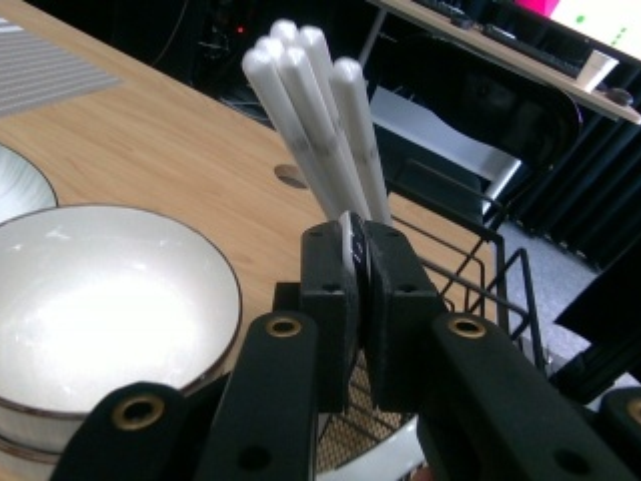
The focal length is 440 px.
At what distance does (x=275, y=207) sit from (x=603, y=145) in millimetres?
1975

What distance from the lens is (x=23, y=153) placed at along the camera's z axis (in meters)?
0.36

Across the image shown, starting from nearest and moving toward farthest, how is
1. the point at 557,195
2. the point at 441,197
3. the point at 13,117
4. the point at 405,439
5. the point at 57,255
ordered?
1. the point at 405,439
2. the point at 57,255
3. the point at 13,117
4. the point at 441,197
5. the point at 557,195

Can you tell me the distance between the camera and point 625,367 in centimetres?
121.4

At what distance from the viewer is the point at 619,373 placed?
122.7 centimetres

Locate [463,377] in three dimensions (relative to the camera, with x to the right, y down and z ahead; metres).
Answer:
(0.020, 0.019, 0.061)

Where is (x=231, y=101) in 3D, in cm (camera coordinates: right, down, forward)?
(-43.3, -67.5, 209.1)

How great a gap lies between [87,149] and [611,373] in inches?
55.24

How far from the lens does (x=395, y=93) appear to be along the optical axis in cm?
184.8

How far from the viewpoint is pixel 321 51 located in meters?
0.12

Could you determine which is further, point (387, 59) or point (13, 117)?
point (387, 59)

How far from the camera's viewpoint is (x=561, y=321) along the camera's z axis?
1332mm

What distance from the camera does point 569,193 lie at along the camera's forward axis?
2046 millimetres

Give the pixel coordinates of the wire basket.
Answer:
(483, 275)

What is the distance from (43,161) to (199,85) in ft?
5.29

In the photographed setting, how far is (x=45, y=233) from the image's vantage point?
19.6cm

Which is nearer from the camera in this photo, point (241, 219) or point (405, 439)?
point (405, 439)

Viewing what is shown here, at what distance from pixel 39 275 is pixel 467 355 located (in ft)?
0.62
